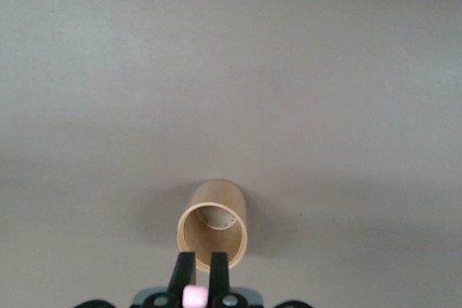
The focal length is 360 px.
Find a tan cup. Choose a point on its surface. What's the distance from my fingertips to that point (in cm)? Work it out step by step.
Where the fingertips would meet: pixel (205, 274), depth ≈ 16.4 cm
Tan cup: pixel (213, 223), depth ≈ 51.0 cm
Forward = object depth − fingertip depth = 51.0 − 16.4 = 34.6 cm
Right of the fingertips ≈ -1.2 cm
Down from the fingertips ≈ 5.3 cm
Straight-line distance = √(forward² + right² + down²) = √(34.6² + (-1.2)² + 5.3²) = 35.0 cm
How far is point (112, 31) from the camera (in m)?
0.500
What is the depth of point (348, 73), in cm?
49.7
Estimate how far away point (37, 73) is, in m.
0.511
